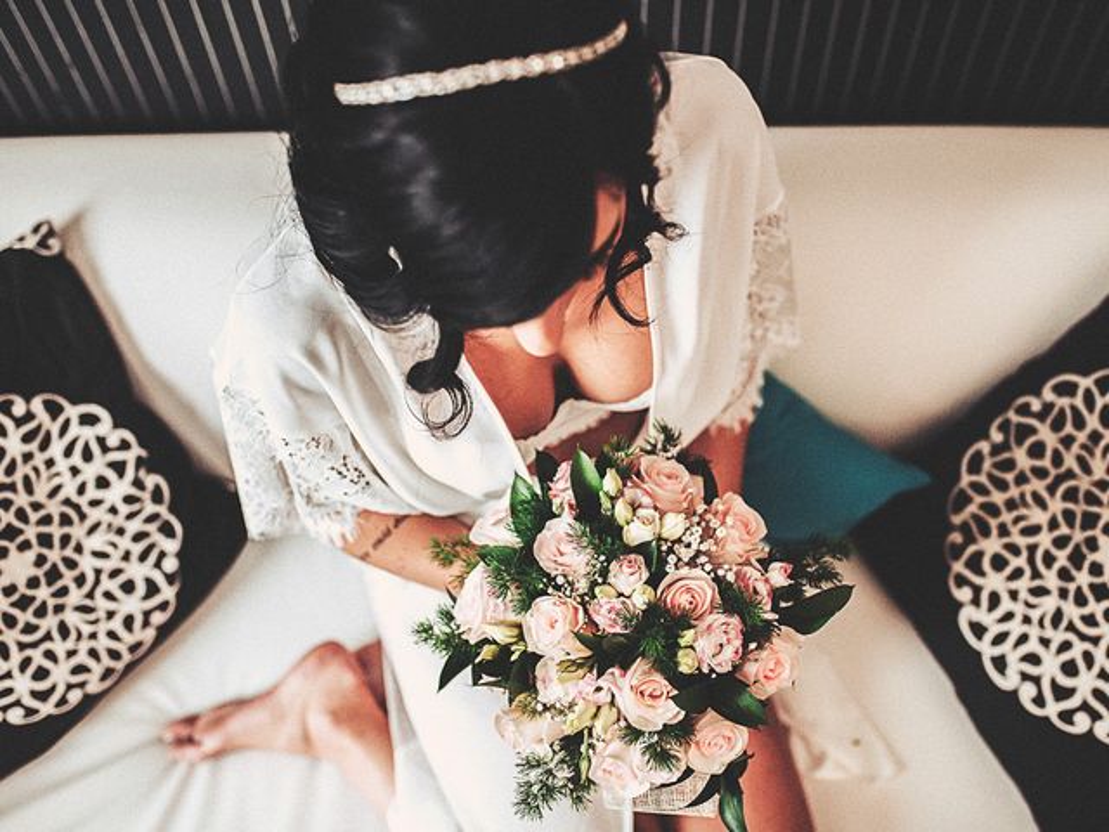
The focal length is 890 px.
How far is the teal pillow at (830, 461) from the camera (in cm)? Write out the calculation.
Opposite edges: (764, 380), (926, 484)
Real size ≈ 29.2 cm
Size in pixels = sqrt((926 - 764)^2 + (484 - 380)^2) = 193 px
Depth = focal length * real size / size in pixels = 890 * 29.2 / 193 = 134.7 cm
